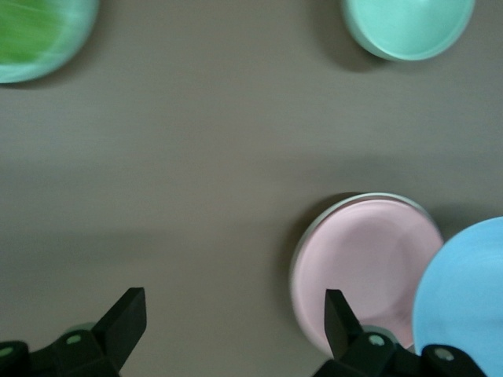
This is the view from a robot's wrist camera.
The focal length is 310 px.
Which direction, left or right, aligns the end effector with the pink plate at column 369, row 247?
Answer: right
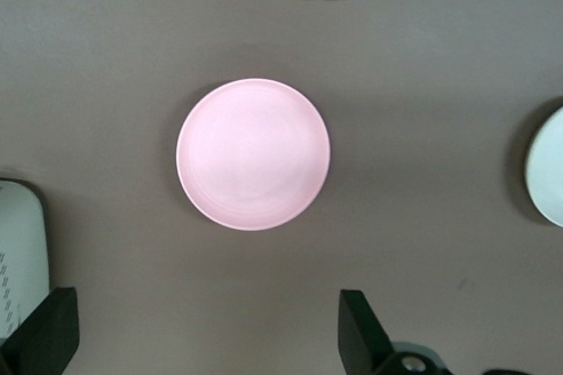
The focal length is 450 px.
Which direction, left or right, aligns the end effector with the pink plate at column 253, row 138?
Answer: right
